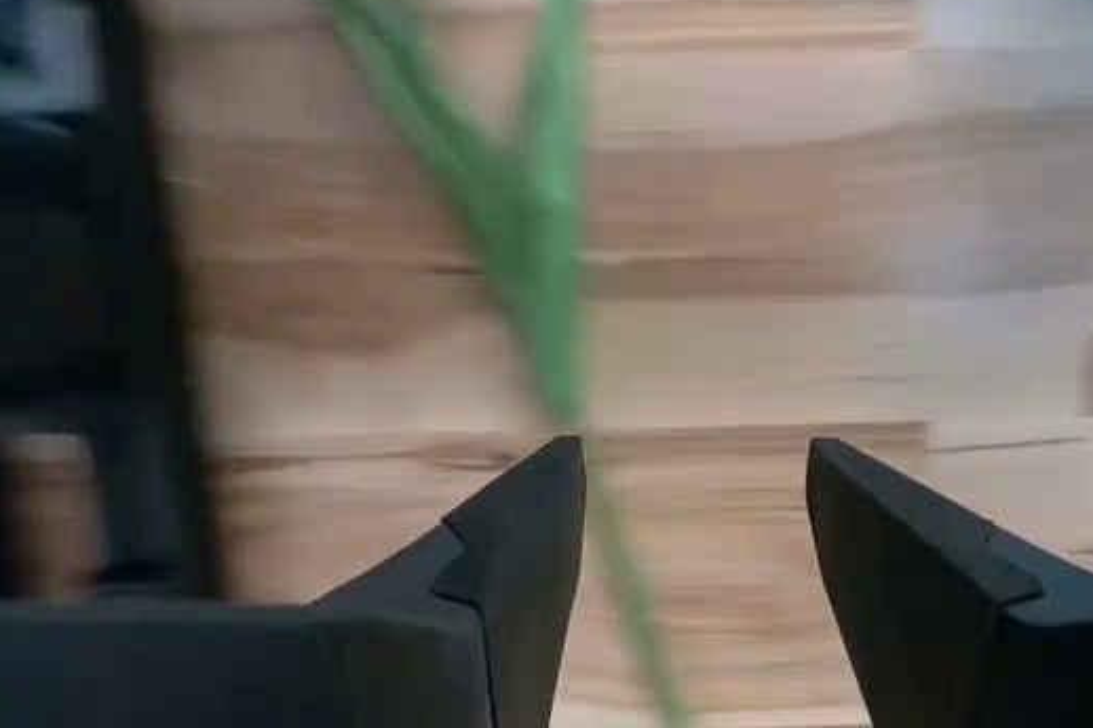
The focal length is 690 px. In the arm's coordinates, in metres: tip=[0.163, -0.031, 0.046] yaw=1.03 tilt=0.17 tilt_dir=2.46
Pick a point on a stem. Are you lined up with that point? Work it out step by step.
Stem: pixel (526, 220)
Going straight down, the gripper lands at: (675, 377)
Offset right in the picture ≈ -0.037 m
Offset up in the picture ≈ 0.041 m
Picture right, in the arm's axes = (cos(yaw), sin(yaw)) = (cos(1.03), sin(1.03)) = (0.515, 0.857)
Picture up, in the arm's axes = (-sin(yaw), cos(yaw)) = (-0.857, 0.515)
Move = offset right × picture right + offset up × picture up = -0.037 × (0.515, 0.857) + 0.041 × (-0.857, 0.515) = (-0.054, -0.011) m
New position = tip + move = (0.163, -0.031) + (-0.054, -0.011) = (0.109, -0.042) m
Distance to move = √((-0.054)² + (-0.011)²) = 0.055 m
Lined up (within 0.02 m)? 0.055 ≥ 0.02, so no
